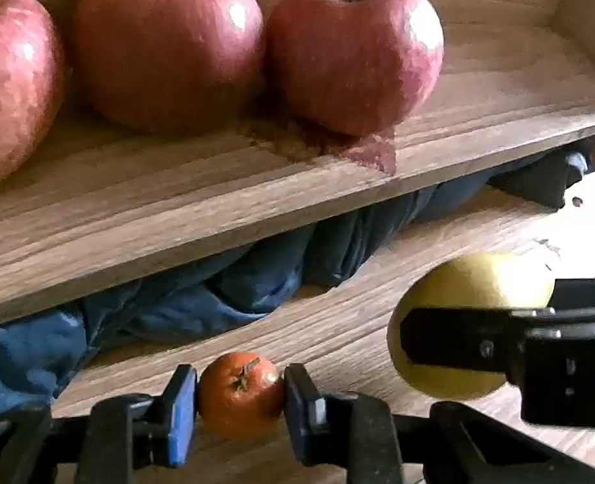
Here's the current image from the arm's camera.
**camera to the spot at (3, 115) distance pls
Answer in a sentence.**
The camera sees the spot at (3, 115) at a depth of 11.0 cm.

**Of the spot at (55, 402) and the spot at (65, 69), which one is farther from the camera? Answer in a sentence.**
Of the spot at (65, 69) and the spot at (55, 402), the more remote from the camera is the spot at (55, 402).

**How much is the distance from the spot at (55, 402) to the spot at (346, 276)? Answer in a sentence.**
The distance from the spot at (55, 402) to the spot at (346, 276) is 13.9 cm.

